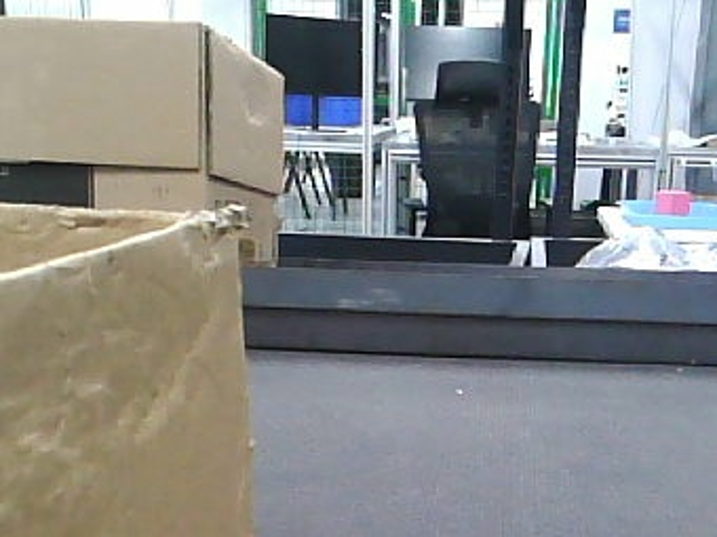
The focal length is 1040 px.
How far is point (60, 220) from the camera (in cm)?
41.2
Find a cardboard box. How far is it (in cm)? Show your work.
Pixel: (1, 91)
Endpoints: (18, 163), (28, 20)
Size in pixels = √((28 - 18)² + (163 - 20)²) = 143 px
Real size ≈ 12.7 cm
Depth = focal length · real size / size in pixels = 1040 · 12.7 / 143 = 92.4 cm
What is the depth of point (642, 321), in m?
0.932
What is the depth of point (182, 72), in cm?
94.2
